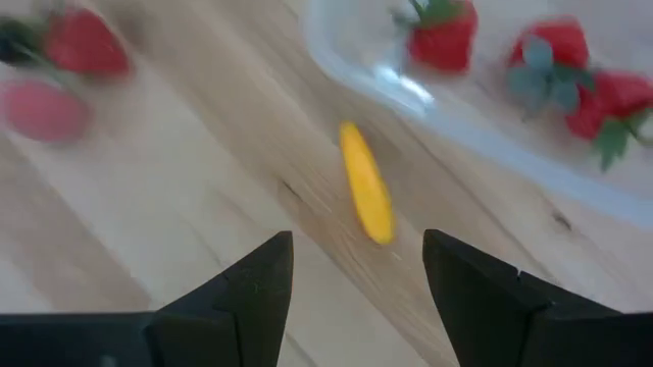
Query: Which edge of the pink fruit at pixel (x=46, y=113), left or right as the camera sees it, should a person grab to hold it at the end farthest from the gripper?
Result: left
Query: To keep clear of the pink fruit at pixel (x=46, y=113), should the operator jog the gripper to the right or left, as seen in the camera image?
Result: right
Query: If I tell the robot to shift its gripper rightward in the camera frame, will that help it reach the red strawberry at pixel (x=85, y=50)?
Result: no
